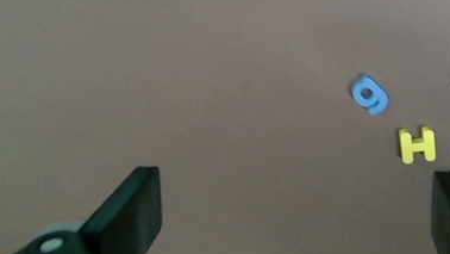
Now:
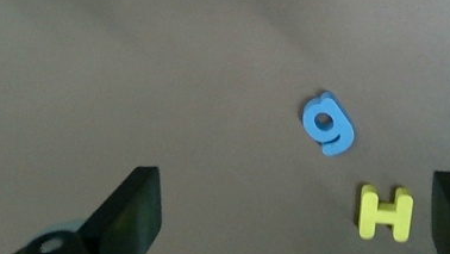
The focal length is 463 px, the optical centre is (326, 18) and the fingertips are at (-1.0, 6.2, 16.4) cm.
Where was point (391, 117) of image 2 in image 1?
[409, 82]
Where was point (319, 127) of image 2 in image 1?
[364, 98]
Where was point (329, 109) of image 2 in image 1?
[368, 85]
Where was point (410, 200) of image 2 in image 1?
[432, 133]
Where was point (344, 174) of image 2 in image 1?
[386, 125]
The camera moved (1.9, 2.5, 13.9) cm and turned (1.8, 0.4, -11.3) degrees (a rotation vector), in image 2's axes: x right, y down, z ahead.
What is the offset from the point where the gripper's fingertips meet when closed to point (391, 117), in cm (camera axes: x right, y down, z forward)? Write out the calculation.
Match in image 1: (409, 82)
Lens distortion: small
Corrected for the turn = (409, 82) rotated by (-1.8, -0.4, 11.3) degrees = (390, 112)
Disparity in y = 112 - 117 = -5 px, too small to triangulate
Estimated depth ≈ 26.3 cm
Right of the camera = (x - centre x) · depth / focal length = (391 - 326) · 26.3 / 463 = 3.7 cm
Down from the camera = (y - centre y) · depth / focal length = (117 - 18) · 26.3 / 463 = 5.6 cm
From the fingertips = (right, down, depth) - fingertips = (3.7, 5.6, 26.3) - (-1.0, 6.2, 16.4) = (4.7, -0.6, 9.9) cm
If I closed now, would that point be between the fingertips? no
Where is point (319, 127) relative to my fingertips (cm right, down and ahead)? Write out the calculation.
Match in image 1: (364, 98)
Lens distortion: small
Corrected for the turn = (364, 98) rotated by (-1.8, -0.4, 11.3) degrees = (343, 119)
Disparity in x = 343 - 319 = 24 px
Pixels from centre = 343 - 326 = 17 px
Depth = (focal length · move right - pixels from centre · move ahead) / disparity = (463 · 1.9 - 17 · 13.9) / 24 = (879.7 - 236.3) / 24 = 643.4 / 24 = 26.8 cm
Right of the camera = (x - centre x) · depth / focal length = (319 - 326) · 26.8 / 463 = -0.4 cm
Down from the camera = (y - centre y) · depth / focal length = (127 - 18) · 26.8 / 463 = 6.3 cm
From the fingertips = (right, down, depth) - fingertips = (-0.4, 6.3, 26.8) - (-1.0, 6.2, 16.4) = (0.6, 0.1, 10.4) cm
If I closed now, would that point be between the fingertips? no
